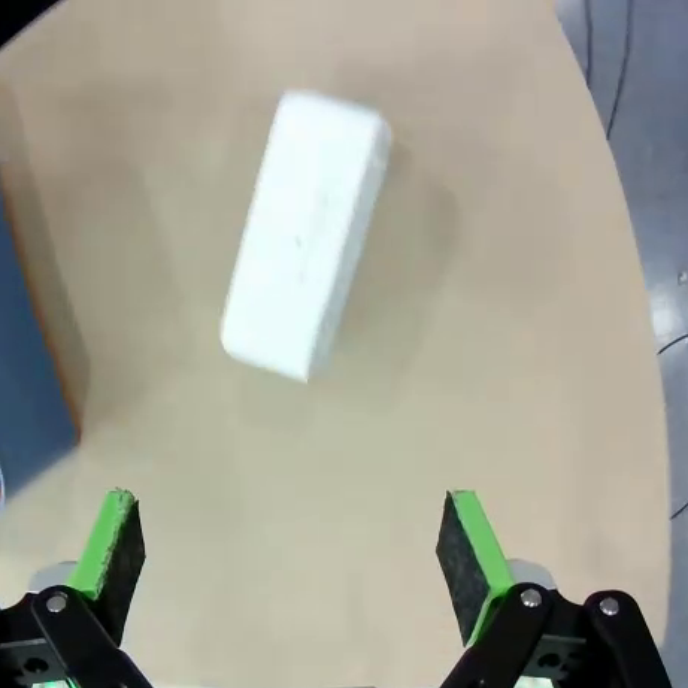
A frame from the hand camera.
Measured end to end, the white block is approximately five inches.
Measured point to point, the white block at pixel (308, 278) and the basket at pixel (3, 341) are ten inches apart.
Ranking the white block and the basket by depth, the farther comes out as the basket.
